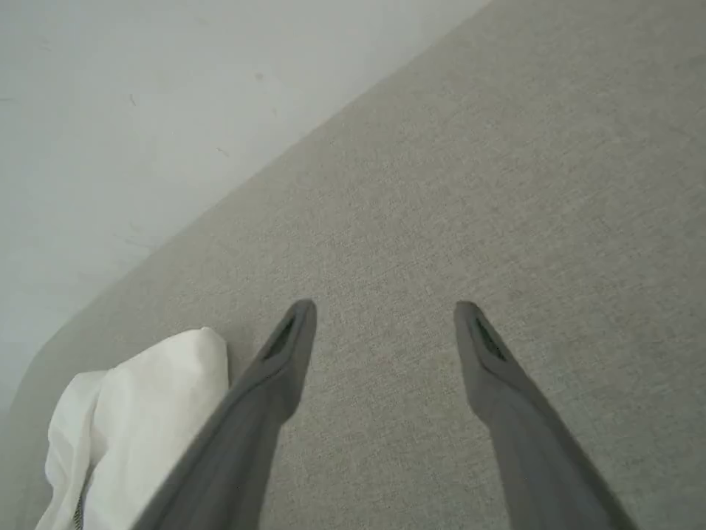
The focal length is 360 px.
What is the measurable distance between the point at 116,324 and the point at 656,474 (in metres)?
0.516

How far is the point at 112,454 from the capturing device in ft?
0.818

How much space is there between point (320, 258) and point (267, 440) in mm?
207

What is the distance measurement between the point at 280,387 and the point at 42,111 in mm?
629

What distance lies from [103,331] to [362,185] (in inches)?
15.19

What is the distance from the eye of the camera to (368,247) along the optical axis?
10.01 inches

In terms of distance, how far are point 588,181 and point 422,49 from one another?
41.5 centimetres

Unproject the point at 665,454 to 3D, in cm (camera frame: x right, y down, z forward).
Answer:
(11.8, 7.2, 12.5)

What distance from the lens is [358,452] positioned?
7.69 inches

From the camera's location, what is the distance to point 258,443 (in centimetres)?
7.3

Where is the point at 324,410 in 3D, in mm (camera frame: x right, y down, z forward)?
(-16, 86, 217)

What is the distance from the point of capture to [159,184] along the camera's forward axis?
2.015 ft

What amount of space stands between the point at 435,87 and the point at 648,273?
0.238 m

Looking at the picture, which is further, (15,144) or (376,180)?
(15,144)

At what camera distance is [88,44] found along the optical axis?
1.503ft

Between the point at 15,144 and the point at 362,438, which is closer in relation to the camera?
the point at 362,438

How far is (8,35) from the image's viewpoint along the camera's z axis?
1.435ft

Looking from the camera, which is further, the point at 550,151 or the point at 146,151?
the point at 146,151

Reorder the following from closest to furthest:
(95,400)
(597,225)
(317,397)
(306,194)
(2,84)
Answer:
(597,225) < (317,397) < (95,400) < (306,194) < (2,84)

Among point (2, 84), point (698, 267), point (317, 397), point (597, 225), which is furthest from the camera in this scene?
point (2, 84)

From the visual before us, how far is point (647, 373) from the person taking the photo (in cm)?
13.7

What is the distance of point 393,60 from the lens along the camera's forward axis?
0.514 meters

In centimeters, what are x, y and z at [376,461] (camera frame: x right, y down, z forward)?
(1.2, 10.2, 18.8)
